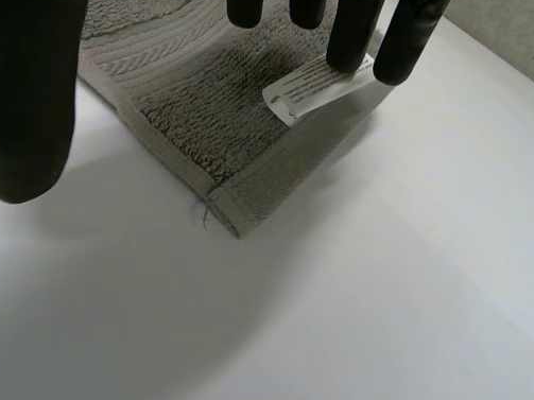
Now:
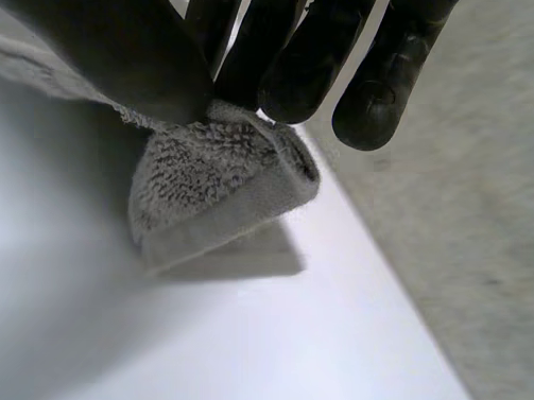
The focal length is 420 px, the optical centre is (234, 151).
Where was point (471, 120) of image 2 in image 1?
out of view
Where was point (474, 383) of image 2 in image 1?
out of view
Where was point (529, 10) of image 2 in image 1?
out of view
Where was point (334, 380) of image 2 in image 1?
out of view
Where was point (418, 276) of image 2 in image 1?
out of view
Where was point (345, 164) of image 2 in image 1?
[521, 48]
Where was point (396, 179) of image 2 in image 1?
out of view
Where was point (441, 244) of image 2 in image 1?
out of view
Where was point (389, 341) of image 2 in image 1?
out of view
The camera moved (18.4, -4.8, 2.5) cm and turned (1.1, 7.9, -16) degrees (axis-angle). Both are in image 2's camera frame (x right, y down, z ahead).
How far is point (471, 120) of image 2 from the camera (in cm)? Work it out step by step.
Same point in image 1: out of view, so can't triangulate
Depth ≈ 52.0 cm
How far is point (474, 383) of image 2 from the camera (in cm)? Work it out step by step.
Same point in image 1: out of view, so can't triangulate
Depth ≈ 53.6 cm
